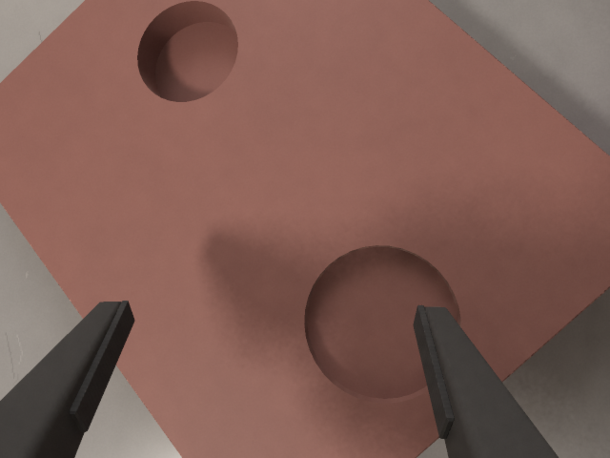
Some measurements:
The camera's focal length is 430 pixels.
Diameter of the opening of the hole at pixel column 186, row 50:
0.04 m
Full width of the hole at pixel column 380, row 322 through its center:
0.05 m
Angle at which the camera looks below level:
78°
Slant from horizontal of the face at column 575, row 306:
0°
